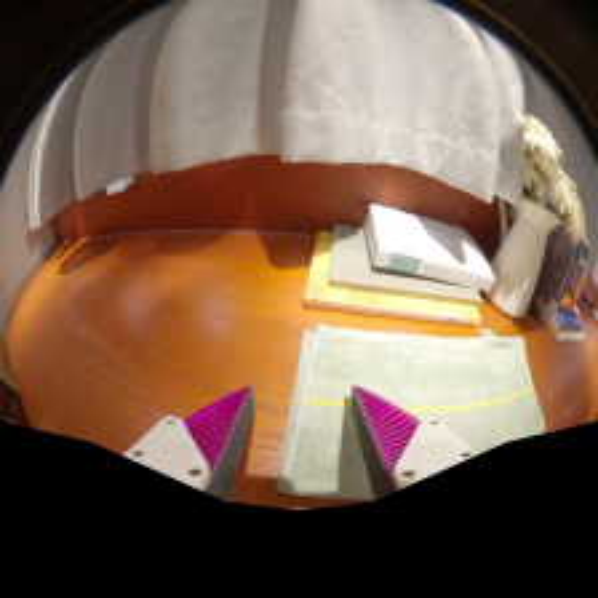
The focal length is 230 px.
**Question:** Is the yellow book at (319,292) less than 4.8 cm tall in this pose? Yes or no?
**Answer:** Yes

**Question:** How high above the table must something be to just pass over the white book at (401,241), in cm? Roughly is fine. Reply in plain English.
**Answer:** Measured up from the table, the highest point of the white book at (401,241) is at 8 cm.

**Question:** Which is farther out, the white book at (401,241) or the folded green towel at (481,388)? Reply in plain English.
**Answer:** Between the white book at (401,241) and the folded green towel at (481,388), the one lying at greater depth is the white book.

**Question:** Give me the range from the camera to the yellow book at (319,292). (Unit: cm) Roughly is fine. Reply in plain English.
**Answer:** The yellow book at (319,292) is at a depth of 31 cm.

